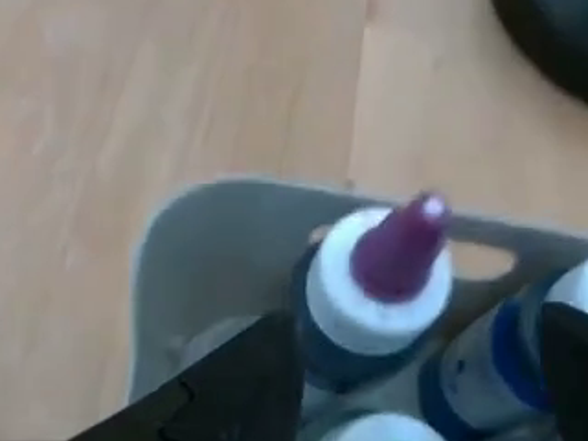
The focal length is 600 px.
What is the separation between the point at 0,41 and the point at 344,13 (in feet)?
0.482

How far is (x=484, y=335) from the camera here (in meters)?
0.151

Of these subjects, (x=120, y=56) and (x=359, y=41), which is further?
(x=359, y=41)

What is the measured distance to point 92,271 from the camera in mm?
211

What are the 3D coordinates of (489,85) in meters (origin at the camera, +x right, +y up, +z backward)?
(0.095, 0.065, -0.278)

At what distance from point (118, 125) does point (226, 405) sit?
0.618 feet

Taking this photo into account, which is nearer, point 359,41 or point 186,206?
point 186,206

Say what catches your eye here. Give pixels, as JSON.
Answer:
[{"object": "small clear plastic tray", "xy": [173, 258]}]

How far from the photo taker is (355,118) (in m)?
0.256

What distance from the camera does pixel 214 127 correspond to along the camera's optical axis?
244mm

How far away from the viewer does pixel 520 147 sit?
26.3 cm

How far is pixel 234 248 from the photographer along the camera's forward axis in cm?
15.7

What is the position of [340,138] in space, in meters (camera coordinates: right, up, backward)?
(0.021, 0.034, -0.250)

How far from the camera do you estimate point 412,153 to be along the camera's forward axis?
0.252 metres

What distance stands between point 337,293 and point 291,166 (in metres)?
0.132

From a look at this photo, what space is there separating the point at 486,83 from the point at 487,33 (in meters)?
0.034

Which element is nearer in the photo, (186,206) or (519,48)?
(186,206)

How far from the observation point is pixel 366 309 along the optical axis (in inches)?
4.42
